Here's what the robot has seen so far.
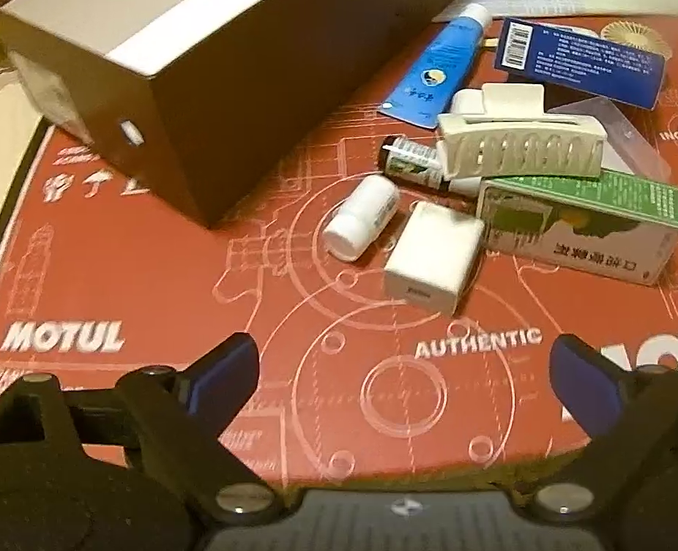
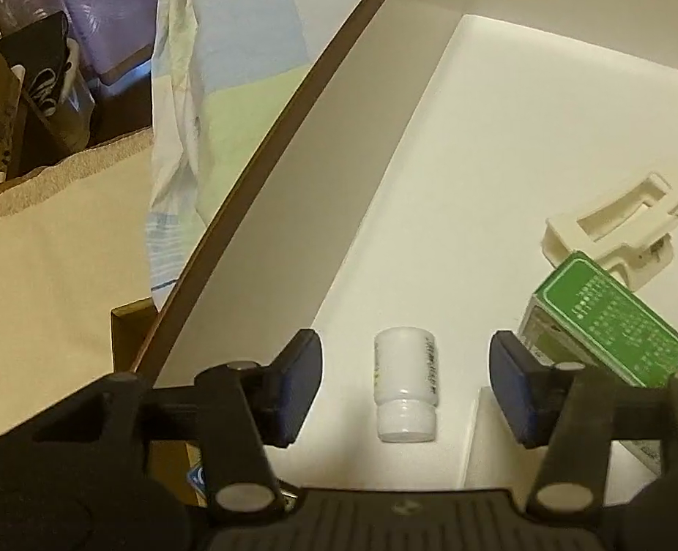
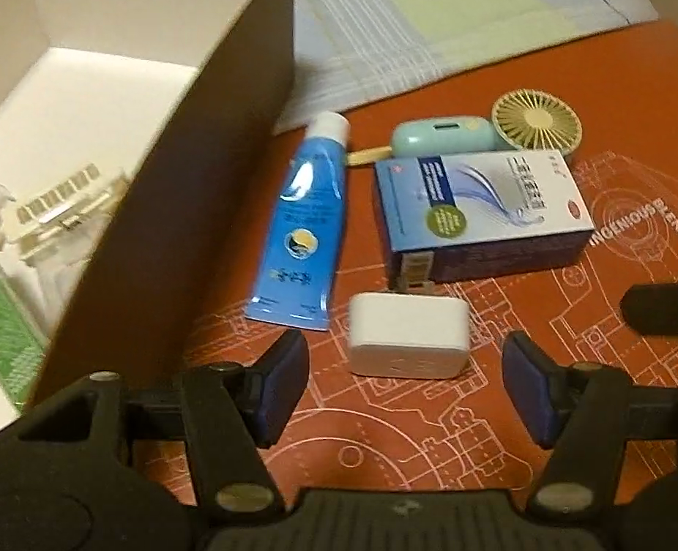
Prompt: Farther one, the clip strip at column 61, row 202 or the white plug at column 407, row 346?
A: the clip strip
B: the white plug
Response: A

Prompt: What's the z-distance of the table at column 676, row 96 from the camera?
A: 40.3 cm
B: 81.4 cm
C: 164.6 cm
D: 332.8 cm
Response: A

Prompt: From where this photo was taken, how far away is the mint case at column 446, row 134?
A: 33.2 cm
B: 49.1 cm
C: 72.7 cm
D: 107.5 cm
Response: A

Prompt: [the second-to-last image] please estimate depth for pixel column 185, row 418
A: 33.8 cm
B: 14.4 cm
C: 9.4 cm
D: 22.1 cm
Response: C

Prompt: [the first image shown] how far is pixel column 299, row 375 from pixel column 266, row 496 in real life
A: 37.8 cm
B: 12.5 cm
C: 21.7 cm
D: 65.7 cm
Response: C

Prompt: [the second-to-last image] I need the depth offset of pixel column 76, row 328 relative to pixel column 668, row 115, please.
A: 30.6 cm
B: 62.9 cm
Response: A

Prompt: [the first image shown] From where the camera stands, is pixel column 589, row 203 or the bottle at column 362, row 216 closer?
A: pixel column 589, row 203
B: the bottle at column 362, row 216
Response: A

